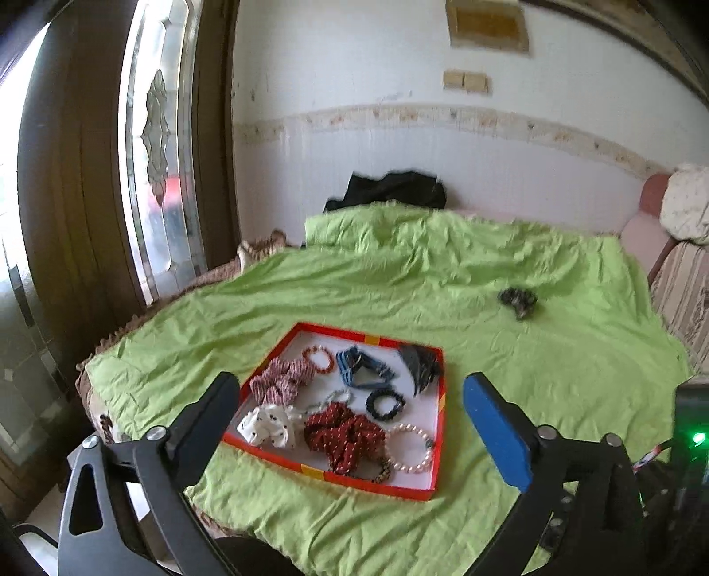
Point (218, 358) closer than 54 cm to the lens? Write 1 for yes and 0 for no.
1
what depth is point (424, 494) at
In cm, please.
I'd say 21.6 cm.
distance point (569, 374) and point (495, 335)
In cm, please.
Approximately 18.3 cm.
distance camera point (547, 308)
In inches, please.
22.6 in from the camera.
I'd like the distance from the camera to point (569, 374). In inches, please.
Roughly 14.9 in from the viewpoint.
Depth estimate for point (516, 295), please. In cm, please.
Estimated at 55.3 cm.
